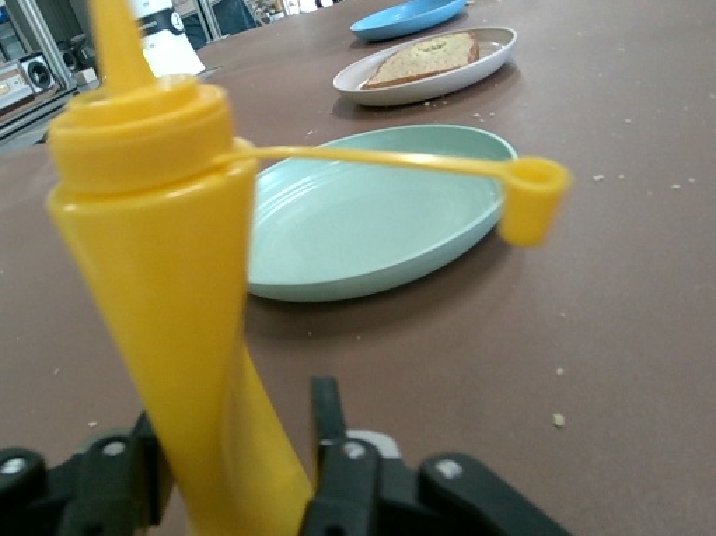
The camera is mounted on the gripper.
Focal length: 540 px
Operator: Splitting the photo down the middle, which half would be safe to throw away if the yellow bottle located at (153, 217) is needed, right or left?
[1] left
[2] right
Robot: 2
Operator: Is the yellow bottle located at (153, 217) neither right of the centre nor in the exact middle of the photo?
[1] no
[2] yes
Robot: 2
